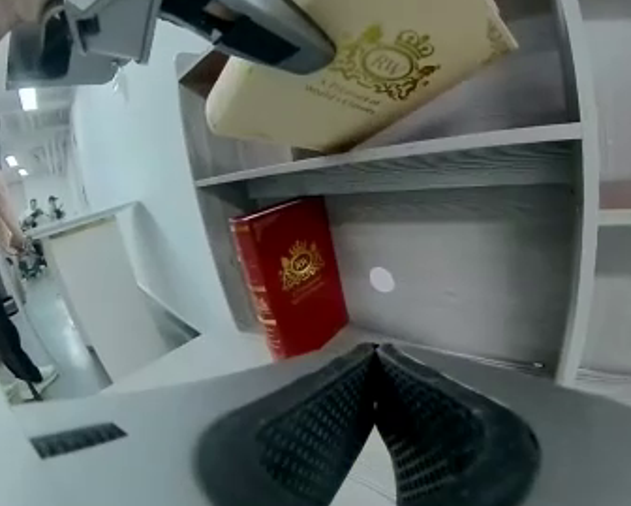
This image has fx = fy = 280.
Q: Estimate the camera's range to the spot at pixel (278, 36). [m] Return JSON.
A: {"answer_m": 0.113}
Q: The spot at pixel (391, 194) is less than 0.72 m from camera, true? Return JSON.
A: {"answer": true}
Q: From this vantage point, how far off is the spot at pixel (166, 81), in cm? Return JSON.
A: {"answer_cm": 82.3}
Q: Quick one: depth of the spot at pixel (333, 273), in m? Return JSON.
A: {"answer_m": 0.555}
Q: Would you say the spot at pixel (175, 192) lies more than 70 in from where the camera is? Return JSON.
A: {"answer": false}
